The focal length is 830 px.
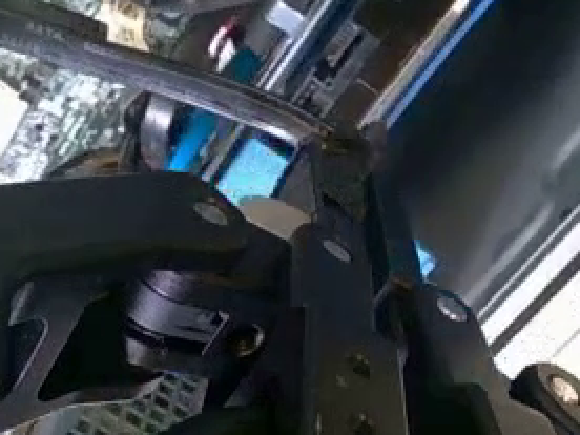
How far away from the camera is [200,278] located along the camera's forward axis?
0.342 feet

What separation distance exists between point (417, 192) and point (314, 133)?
0.313 ft

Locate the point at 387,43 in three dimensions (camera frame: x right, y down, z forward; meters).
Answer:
(0.021, -0.036, 0.174)

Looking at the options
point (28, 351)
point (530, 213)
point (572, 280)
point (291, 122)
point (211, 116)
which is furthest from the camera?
point (211, 116)

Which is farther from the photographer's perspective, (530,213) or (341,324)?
(530,213)

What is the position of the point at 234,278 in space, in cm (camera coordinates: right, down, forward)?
(-0.7, 0.8, 10.9)

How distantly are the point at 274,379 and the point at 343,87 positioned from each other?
0.327 ft

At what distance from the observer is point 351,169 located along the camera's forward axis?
14.8 cm

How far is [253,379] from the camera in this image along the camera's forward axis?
0.324 ft

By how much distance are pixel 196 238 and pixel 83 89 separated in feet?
0.757

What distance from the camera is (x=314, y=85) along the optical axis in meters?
0.179

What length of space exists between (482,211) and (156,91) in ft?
0.344

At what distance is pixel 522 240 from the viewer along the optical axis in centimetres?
19.6

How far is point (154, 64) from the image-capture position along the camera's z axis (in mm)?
151

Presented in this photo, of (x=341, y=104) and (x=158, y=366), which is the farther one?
(x=341, y=104)

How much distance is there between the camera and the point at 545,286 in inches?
6.94

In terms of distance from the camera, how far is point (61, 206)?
9.6cm
